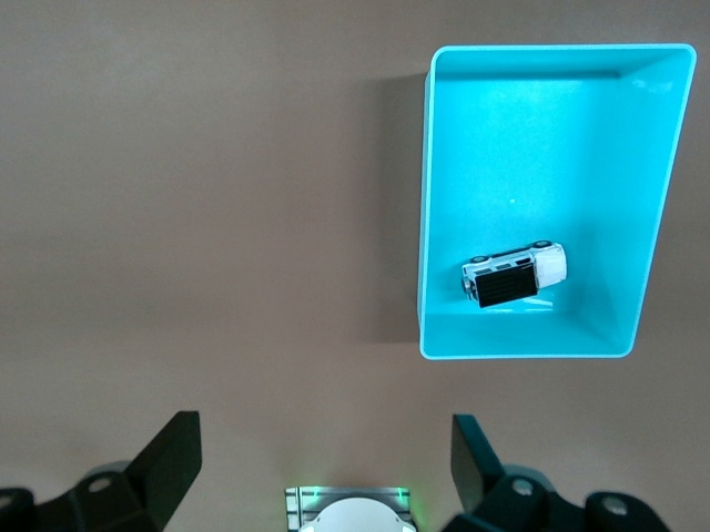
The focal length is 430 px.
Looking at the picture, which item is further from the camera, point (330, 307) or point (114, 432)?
point (114, 432)

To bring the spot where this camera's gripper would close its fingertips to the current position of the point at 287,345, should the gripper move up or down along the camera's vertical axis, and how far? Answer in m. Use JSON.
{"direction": "down", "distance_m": 0.047}

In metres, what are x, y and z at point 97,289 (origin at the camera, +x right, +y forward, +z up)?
(-0.346, 0.566, -0.029)

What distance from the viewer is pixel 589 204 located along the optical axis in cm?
53.0

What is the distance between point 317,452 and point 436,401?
197 millimetres

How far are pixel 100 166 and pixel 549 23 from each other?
54.6 centimetres

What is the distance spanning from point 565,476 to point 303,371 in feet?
1.439

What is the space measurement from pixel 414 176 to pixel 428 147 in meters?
0.106

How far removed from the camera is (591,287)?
55.1 cm

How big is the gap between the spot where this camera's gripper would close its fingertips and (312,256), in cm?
39.8

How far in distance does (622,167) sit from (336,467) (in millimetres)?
563

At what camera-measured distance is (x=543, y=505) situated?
0.324ft

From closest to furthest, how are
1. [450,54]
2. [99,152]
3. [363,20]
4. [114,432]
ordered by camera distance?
[450,54] < [363,20] < [99,152] < [114,432]

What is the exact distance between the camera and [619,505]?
9.5 cm

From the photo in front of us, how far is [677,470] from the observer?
0.653 metres

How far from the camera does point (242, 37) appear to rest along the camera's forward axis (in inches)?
18.61

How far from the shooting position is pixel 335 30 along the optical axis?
0.471 m

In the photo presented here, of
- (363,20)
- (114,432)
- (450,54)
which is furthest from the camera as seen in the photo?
(114,432)

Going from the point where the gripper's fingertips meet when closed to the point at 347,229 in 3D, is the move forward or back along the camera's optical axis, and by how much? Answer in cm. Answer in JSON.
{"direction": "forward", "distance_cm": 37.7}

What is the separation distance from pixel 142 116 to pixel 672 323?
2.392 feet

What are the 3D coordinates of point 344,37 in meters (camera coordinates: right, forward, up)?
(-0.015, 0.473, 0.256)

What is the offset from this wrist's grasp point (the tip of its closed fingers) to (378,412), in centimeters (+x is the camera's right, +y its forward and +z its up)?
(4.2, 46.0, -15.2)

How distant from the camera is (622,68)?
46.2 cm

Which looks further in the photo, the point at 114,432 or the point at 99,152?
the point at 114,432

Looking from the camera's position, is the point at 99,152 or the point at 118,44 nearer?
the point at 118,44

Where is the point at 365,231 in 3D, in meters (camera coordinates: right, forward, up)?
(0.010, 0.541, 0.046)

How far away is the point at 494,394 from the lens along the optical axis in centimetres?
61.4
